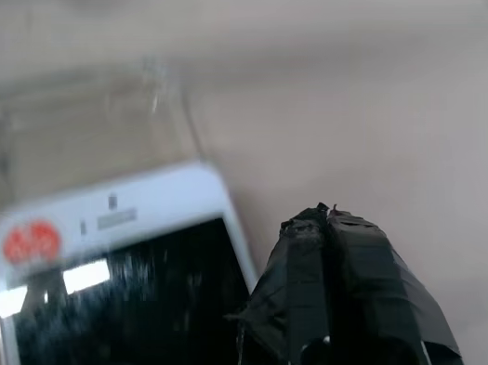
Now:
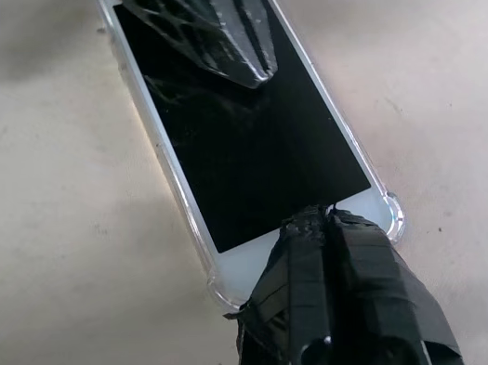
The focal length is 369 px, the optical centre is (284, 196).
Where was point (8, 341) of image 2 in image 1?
out of view
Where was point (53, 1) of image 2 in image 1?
out of view
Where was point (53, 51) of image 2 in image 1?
out of view
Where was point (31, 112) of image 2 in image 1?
out of view
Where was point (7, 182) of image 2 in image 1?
out of view
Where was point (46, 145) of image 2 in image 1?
out of view
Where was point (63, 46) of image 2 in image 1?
out of view
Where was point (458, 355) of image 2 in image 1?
on the gripper
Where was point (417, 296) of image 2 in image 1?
on the gripper
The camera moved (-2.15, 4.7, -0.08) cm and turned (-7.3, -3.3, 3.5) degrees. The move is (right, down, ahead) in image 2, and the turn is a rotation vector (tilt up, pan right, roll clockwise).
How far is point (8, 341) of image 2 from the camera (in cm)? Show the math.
Same point in image 1: out of view, so can't triangulate
Depth by eye ≈ 8.2 cm
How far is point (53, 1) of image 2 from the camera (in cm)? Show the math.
Same point in image 1: out of view, so can't triangulate
Depth by eye ≈ 10.8 cm
